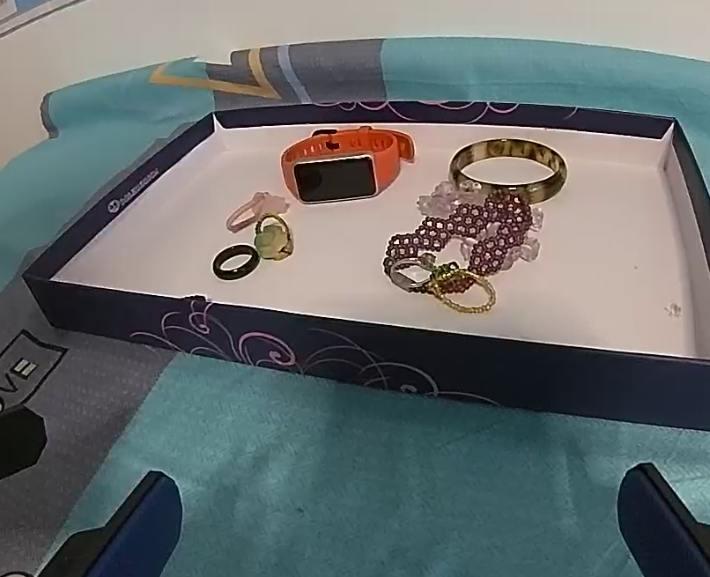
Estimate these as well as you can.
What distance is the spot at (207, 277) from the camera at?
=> I'd estimate 24.9 centimetres.
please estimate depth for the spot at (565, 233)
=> Its depth is about 23.0 centimetres.
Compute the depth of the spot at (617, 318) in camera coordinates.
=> Somewhere near 18.6 centimetres.
